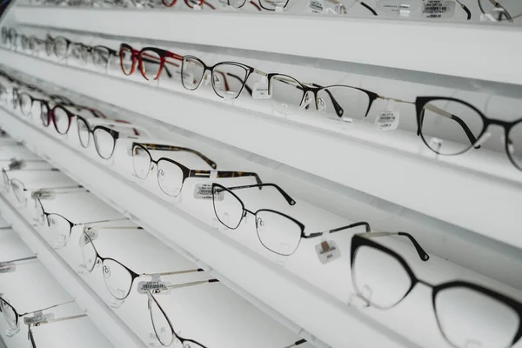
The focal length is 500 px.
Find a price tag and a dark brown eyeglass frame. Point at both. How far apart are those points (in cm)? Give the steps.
Price tag: pixel (152, 286), depth ≈ 56.0 cm
Dark brown eyeglass frame: pixel (195, 171), depth ≈ 55.4 cm
Difference across the image ≈ 13.8 cm
Depth difference = 56.0 - 55.4 = 0.6 cm
Distance = sqrt(difference across the image^2 + depth difference^2) = sqrt(13.8^2 + 0.6^2) = 13.8 cm
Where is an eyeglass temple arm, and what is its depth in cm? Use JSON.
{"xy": [176, 149], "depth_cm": 64.2}
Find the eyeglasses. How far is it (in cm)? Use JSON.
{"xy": [266, 219], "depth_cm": 47.7}
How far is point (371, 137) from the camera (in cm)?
43.0
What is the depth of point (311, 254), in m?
0.430
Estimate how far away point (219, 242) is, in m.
0.505
